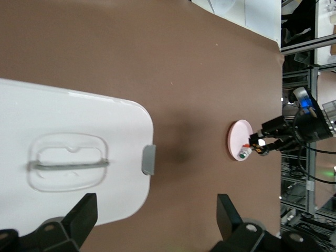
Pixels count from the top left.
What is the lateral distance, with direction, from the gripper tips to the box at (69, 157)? Left by 156 mm
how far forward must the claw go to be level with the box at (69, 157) Approx. 170 mm
